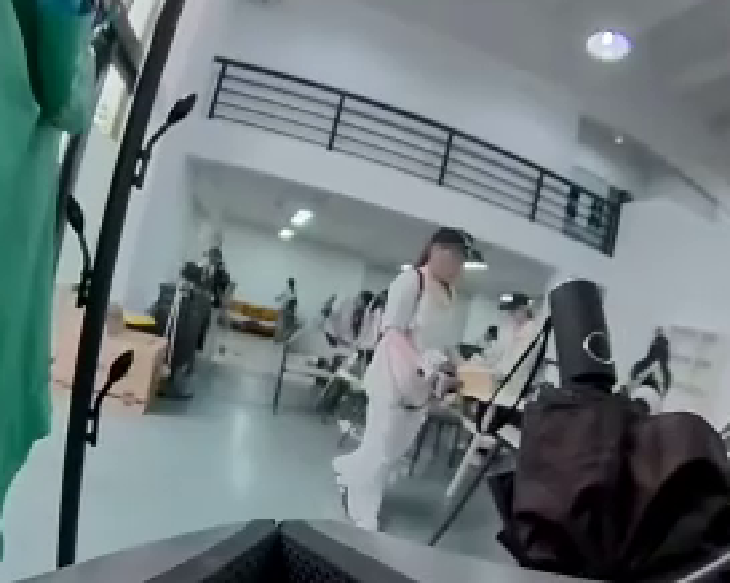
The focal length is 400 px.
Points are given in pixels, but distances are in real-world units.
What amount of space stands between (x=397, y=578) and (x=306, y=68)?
519.0 centimetres

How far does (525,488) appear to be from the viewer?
18.3 cm

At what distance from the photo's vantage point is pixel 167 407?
275.8 cm

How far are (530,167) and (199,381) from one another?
193.01 inches

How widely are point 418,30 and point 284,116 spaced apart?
210.3 cm

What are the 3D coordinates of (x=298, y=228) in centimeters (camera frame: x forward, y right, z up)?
(475.5, -77.5, 75.7)

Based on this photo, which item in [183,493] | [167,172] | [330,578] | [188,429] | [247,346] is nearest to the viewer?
[330,578]

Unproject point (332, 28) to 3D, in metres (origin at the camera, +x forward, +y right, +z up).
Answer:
(4.511, -0.259, 3.194)

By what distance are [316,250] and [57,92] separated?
14.846 feet

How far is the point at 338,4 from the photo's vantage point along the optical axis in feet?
14.808

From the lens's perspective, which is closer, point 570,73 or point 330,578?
point 330,578

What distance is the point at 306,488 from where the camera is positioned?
2.224m

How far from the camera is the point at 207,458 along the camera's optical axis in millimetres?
2192

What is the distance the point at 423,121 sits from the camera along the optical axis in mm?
4888

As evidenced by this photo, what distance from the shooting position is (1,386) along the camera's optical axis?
322 millimetres

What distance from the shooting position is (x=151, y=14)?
2.938 metres

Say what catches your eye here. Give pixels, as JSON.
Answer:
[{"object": "umbrella", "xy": [632, 488]}]

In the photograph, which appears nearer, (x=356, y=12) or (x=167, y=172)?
(x=167, y=172)
